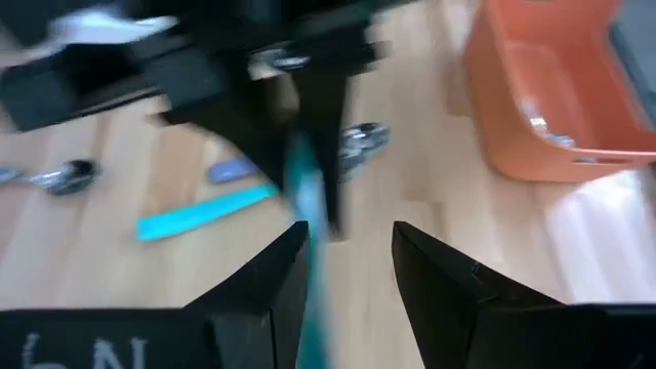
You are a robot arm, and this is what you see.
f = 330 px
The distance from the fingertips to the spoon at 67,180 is 27.1 cm.
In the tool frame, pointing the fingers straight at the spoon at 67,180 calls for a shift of 22.0 cm left and 3.7 cm down.
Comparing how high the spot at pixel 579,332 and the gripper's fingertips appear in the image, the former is lower.
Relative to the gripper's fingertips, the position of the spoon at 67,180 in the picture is higher.
